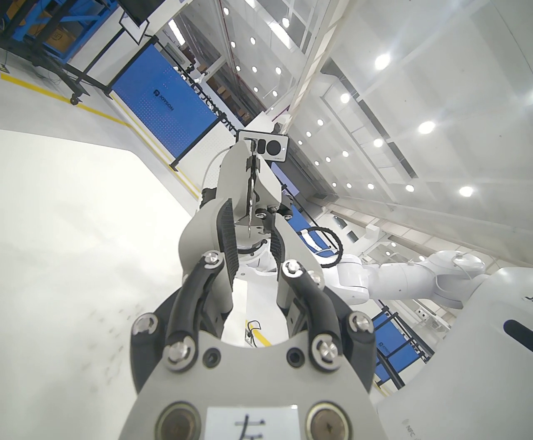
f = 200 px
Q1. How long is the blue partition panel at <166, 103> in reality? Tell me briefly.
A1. Maybe 138.8 centimeters.

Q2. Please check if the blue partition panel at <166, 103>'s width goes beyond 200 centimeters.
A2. No.

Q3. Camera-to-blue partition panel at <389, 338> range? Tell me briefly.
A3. Close to 307.9 centimeters.

